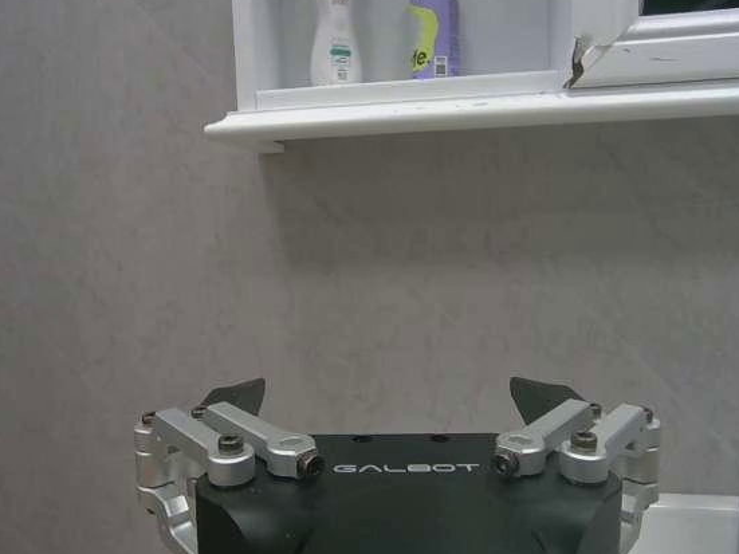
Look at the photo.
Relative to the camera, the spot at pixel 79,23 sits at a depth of 56.1 centimetres.
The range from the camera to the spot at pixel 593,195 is 51.5 centimetres.
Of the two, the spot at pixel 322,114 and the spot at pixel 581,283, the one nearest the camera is the spot at pixel 322,114.
